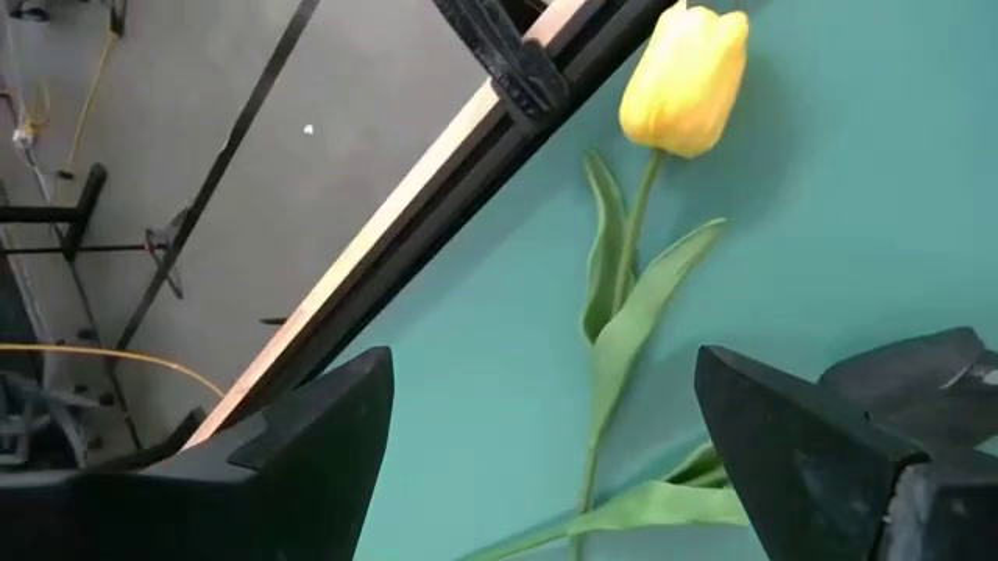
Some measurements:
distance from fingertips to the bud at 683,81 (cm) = 10.1
